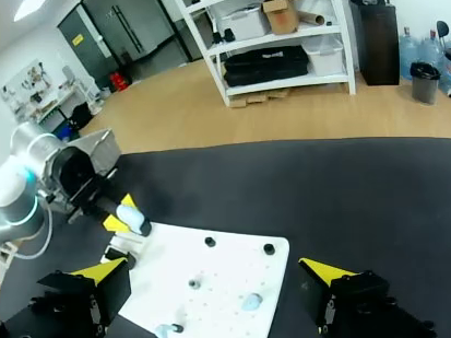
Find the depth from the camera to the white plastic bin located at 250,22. Close to 1399 mm.
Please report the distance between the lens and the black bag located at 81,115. Roughly 3668 mm from the viewpoint.
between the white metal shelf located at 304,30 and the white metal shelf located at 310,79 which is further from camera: The white metal shelf located at 310,79 lies farther out.
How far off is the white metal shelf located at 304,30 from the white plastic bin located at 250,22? 395 mm
